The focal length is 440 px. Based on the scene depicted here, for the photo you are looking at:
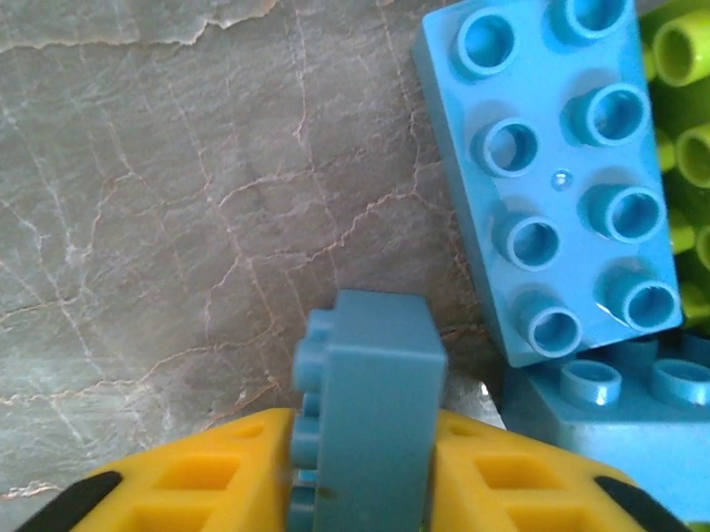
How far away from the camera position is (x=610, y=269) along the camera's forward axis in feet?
0.246

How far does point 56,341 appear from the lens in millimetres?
106

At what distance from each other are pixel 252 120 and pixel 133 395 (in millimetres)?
73

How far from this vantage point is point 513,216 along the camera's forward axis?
7.4 cm

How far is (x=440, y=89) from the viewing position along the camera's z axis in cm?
7.0

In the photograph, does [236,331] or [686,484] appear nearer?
[686,484]

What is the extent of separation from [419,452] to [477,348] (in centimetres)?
3.6

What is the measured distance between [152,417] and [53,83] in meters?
0.080

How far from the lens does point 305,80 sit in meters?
0.088

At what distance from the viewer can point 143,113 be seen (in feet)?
0.300

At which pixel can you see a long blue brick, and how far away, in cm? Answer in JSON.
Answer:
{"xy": [549, 166], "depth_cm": 7.2}

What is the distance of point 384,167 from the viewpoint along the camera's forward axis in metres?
0.092

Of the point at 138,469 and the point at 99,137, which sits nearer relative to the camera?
the point at 138,469

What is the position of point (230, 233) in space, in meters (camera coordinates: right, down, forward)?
(-0.027, -0.008, 0.097)

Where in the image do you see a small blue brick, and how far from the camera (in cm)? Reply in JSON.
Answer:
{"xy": [372, 400], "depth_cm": 7.0}

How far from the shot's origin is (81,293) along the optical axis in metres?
0.102

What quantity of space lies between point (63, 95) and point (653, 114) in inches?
4.48

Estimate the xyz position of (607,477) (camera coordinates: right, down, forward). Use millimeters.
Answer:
(37, 31, 63)
